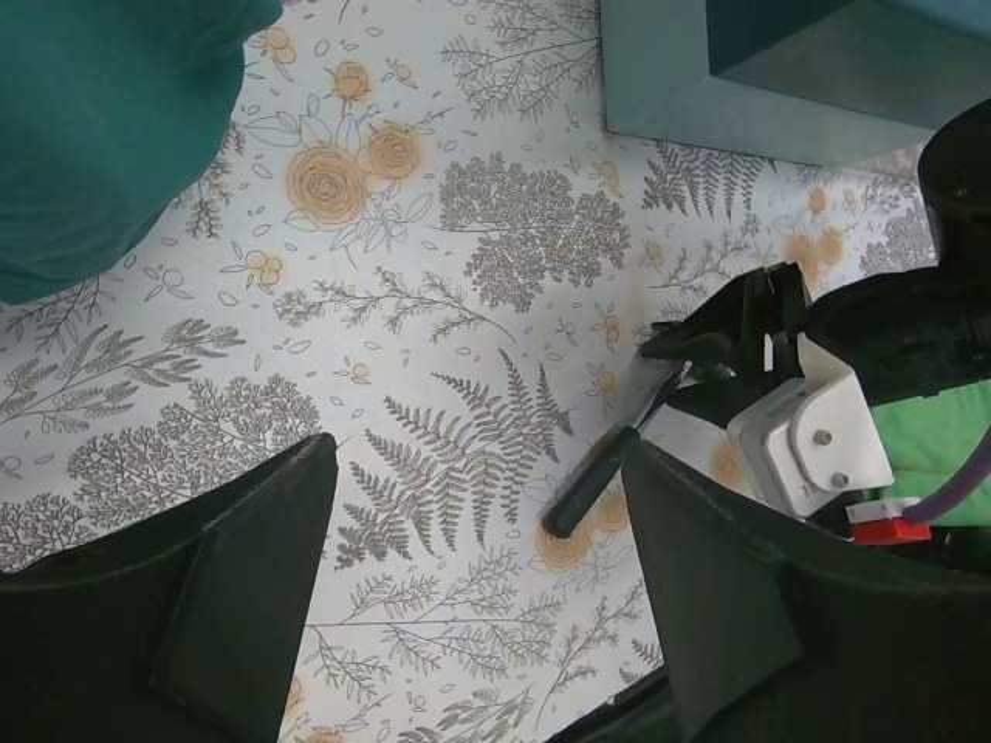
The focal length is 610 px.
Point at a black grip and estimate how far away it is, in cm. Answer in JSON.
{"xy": [573, 506], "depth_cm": 35.9}
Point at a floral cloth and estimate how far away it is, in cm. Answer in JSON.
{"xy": [418, 263], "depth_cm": 32.0}
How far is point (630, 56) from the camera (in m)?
0.36
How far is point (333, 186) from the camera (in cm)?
30.0
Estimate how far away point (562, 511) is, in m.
0.36
